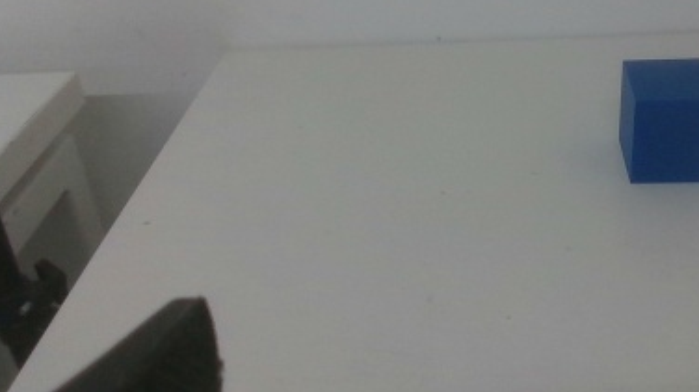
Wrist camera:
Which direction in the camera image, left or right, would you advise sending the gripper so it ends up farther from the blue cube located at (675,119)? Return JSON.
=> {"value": "left"}
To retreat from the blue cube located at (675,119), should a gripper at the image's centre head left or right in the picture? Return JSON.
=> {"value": "left"}
